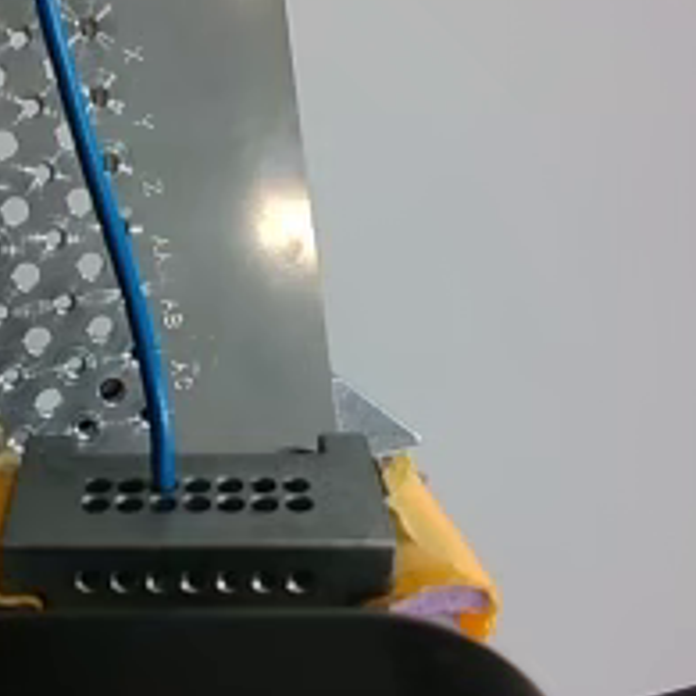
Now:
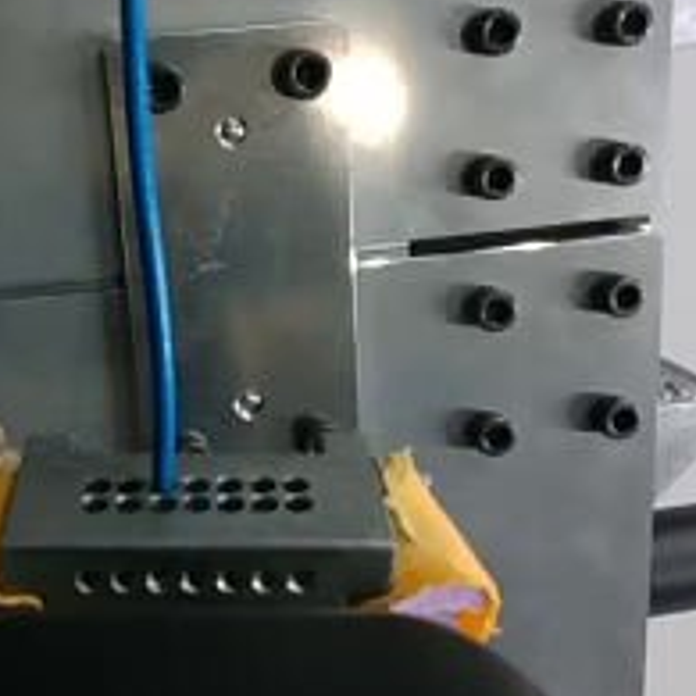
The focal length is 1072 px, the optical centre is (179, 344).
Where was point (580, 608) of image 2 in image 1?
out of view
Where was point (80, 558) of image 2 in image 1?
on the gripper
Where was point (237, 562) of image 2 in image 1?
on the gripper
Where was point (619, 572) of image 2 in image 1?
out of view
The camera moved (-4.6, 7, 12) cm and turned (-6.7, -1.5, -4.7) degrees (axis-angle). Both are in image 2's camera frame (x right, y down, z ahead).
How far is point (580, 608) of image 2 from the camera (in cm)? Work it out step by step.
Match in image 1: out of view, so can't triangulate
Depth by eye ≈ 26.8 cm
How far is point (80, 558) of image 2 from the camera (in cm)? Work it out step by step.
Match in image 1: it moves with the camera, so can't triangulate
Depth by eye ≈ 10.8 cm
